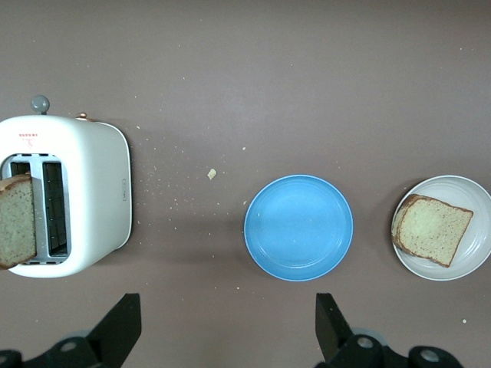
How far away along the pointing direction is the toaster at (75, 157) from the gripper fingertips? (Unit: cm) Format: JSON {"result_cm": 23.2}
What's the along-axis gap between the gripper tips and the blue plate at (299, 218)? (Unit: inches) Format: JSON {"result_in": 15.3}
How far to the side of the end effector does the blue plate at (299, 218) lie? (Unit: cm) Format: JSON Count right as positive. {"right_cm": 10.6}
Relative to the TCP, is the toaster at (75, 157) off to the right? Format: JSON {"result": false}
